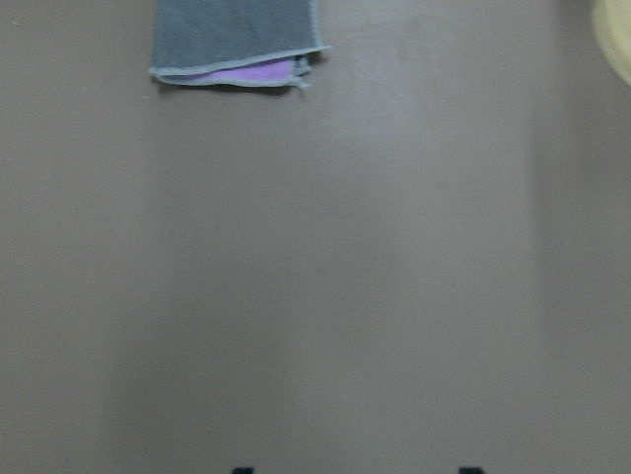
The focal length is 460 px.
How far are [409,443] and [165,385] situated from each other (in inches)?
7.08

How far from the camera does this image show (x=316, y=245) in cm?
34.2

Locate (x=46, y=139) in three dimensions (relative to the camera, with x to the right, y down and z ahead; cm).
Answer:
(-21.0, -7.5, 35.5)

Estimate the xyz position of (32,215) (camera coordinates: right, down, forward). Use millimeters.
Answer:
(-217, -15, 347)

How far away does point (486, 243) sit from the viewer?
34.2 centimetres

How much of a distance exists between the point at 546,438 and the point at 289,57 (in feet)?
1.117

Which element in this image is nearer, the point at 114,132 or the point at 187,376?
the point at 187,376

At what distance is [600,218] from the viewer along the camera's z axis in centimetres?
34.4

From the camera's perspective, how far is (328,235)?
0.343 meters

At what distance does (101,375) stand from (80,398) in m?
0.021

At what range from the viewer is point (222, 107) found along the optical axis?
14.07 inches

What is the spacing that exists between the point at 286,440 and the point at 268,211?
0.544 ft

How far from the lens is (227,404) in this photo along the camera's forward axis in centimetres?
32.8

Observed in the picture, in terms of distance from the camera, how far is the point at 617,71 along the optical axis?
0.359 meters

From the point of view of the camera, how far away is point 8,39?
14.43 inches

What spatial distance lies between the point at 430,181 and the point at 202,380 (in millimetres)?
225

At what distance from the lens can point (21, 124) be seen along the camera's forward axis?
357 mm

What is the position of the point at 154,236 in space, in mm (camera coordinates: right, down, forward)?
(-123, 1, 344)

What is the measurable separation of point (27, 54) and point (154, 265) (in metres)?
0.202

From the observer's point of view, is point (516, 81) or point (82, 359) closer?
point (82, 359)
